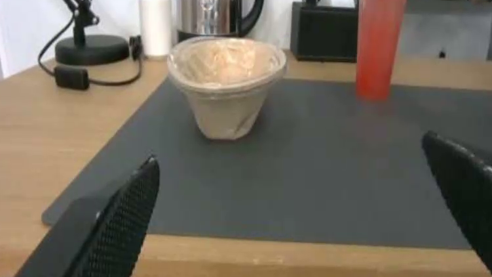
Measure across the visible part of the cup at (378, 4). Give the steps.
Real span ≈ 6.9 cm
Opposite edges: (359, 1), (404, 10)
Span in pixels = √((404 - 359)² + (10 - 1)²) = 46 px
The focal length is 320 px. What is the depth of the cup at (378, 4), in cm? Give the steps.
Depth = focal length · real span / span in pixels = 320 · 6.9 / 46 = 48.0 cm
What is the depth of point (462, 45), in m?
2.942
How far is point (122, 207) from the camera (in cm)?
9.1
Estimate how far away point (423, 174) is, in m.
0.340
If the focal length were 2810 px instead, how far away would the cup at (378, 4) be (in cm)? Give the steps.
Depth = focal length · real span / span in pixels = 2810 · 6.9 / 46 = 421.5 cm
